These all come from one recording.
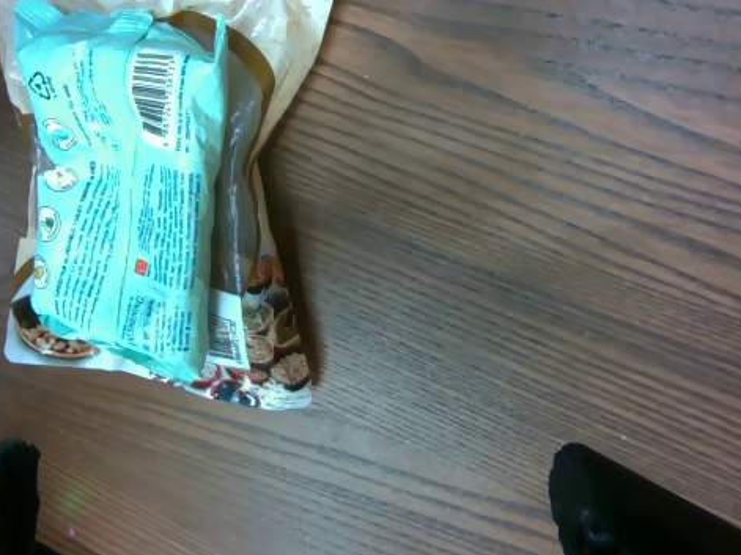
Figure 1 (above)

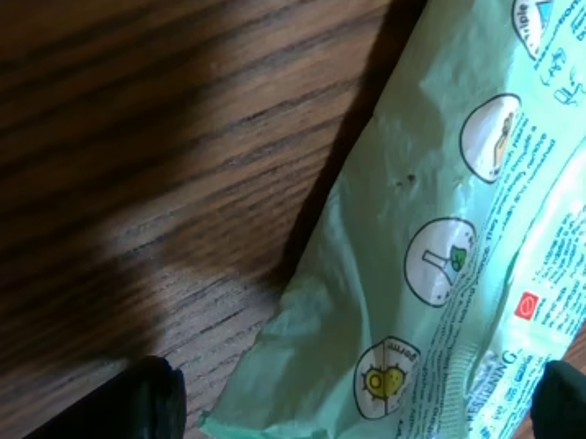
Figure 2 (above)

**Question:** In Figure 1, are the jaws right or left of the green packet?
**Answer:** right

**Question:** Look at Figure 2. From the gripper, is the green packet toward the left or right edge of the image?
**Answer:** right

